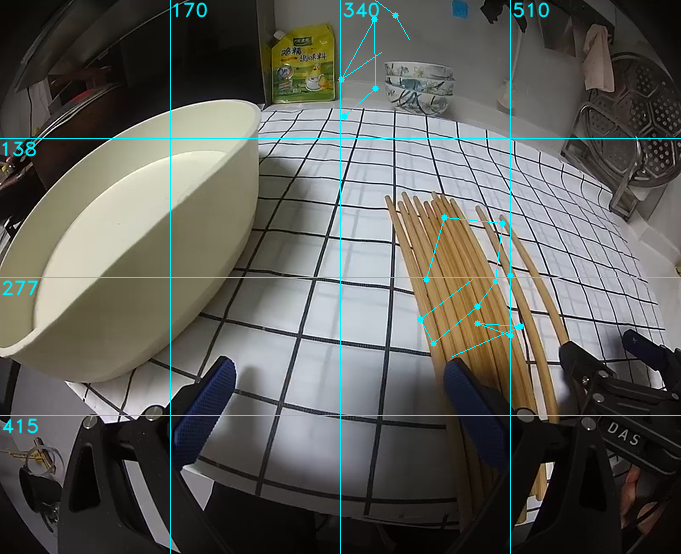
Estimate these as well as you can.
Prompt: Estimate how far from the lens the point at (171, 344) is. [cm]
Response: 12.9 centimetres

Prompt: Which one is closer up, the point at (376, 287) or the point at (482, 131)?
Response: the point at (376, 287)

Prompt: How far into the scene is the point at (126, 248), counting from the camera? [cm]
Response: 6.7 centimetres

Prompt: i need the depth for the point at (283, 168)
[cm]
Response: 24.4 centimetres

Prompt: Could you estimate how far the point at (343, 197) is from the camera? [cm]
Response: 21.4 centimetres

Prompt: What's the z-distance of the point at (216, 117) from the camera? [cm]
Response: 19.8 centimetres

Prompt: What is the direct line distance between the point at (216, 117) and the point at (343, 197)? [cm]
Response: 15.5 centimetres

